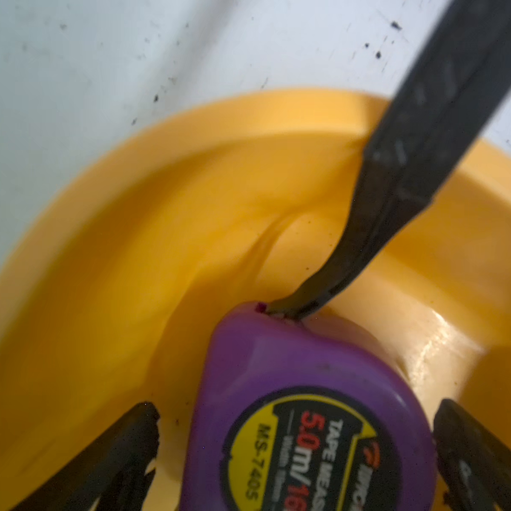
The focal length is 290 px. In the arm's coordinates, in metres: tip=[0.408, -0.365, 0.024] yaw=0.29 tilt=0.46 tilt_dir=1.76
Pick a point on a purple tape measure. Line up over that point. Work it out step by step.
Purple tape measure: pixel (302, 397)
Going straight down, the gripper lands at: (296, 414)
Offset right in the image ~ 0.001 m
Offset up in the image ~ 0.017 m
Image right, in the arm's axes = (cos(yaw), sin(yaw)) = (cos(0.29), sin(0.29)) = (0.958, 0.286)
Image up, in the arm's axes = (-sin(yaw), cos(yaw)) = (-0.286, 0.958)
Move = offset right * image right + offset up * image up = 0.001 * (0.958, 0.286) + 0.017 * (-0.286, 0.958) = (-0.004, 0.017) m
Target = tip + move = (0.408, -0.365) + (-0.004, 0.017) = (0.404, -0.348) m
Length of the move = sqrt((-0.004)**2 + 0.017**2) = 0.017 m
Lined up before the move (within 0.02 m)? 0.017 < 0.02, so yes
